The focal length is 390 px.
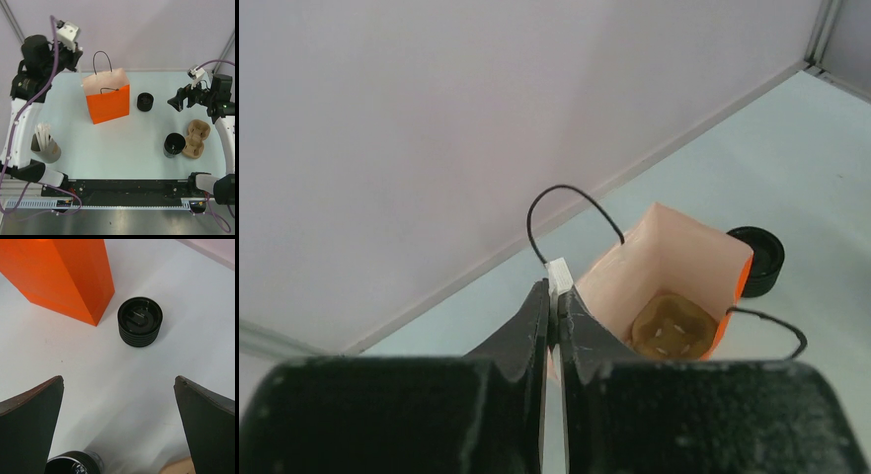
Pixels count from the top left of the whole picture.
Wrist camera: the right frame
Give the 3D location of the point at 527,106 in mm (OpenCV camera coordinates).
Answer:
(-47, -199, 571)

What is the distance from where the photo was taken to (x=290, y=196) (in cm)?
48.8

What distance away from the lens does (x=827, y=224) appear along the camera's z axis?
0.624 m

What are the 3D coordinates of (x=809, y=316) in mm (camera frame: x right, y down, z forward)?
(368, 112, 558)

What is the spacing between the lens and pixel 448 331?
0.691 metres

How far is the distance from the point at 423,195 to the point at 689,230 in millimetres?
391

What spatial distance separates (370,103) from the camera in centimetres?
46.1

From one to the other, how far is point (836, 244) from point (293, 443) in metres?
0.736

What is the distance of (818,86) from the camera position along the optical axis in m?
0.776

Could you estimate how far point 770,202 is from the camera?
0.670 metres

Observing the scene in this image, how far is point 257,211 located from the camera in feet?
1.576

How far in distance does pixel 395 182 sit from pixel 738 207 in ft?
1.861

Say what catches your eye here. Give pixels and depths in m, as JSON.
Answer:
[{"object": "white straw", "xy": [560, 274], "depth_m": 0.136}, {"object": "bag", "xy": [673, 267], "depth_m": 0.508}]

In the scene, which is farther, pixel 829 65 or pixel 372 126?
pixel 829 65

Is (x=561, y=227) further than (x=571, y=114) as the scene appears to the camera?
Yes

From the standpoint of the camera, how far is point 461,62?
18.98 inches

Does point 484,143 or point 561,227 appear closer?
point 484,143

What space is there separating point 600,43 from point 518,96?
14.5cm
